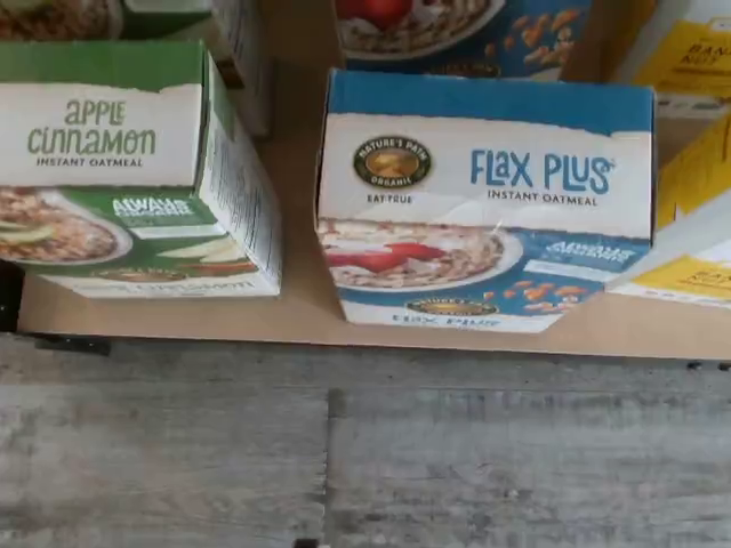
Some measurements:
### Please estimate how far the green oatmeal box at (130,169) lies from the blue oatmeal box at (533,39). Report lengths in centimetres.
About 22.1 cm.

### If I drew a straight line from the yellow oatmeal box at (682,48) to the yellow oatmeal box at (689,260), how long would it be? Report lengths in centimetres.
About 12.5 cm.

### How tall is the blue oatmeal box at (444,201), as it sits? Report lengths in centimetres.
About 20.8 cm.

